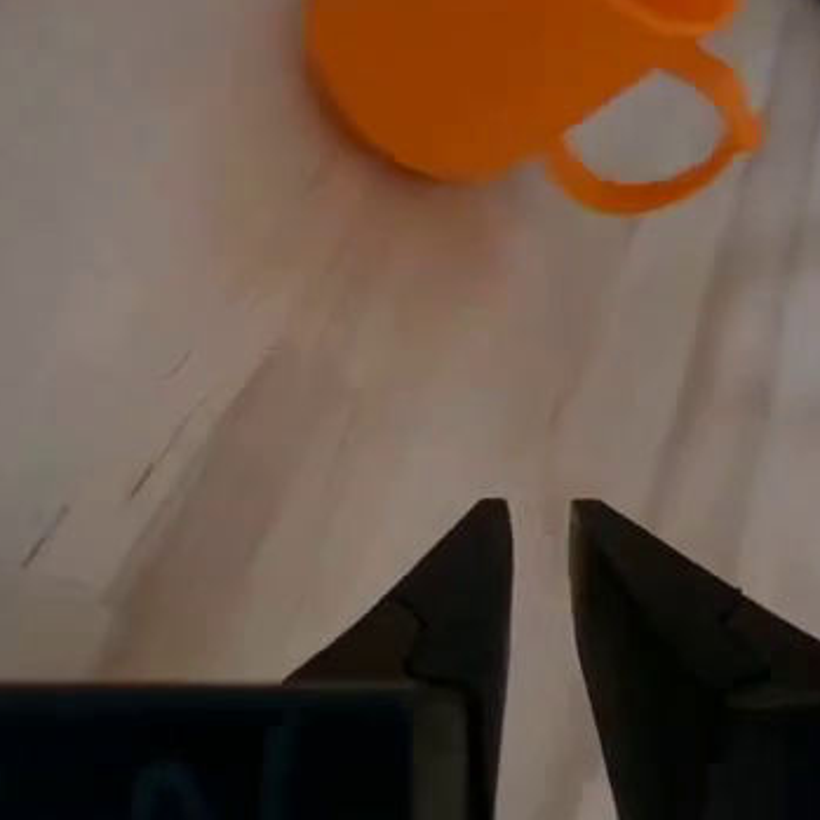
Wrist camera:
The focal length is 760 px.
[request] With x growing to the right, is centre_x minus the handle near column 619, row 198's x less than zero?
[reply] yes
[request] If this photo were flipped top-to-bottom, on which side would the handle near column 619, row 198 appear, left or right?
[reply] right
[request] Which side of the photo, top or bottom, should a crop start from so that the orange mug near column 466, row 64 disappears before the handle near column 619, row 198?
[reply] top
